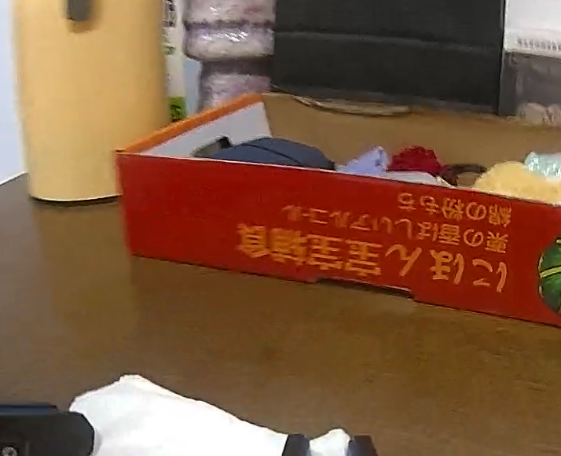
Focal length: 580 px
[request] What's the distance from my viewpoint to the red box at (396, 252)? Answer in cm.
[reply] 31.1 centimeters
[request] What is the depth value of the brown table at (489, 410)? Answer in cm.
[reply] 23.1 centimeters
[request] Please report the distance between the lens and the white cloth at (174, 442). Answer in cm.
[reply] 17.1 centimeters
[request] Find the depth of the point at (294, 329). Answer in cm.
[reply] 29.7 centimeters
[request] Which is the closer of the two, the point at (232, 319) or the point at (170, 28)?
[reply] the point at (232, 319)
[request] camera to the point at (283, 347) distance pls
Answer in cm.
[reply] 28.2 centimeters
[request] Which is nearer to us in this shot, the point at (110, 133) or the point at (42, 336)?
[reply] the point at (42, 336)
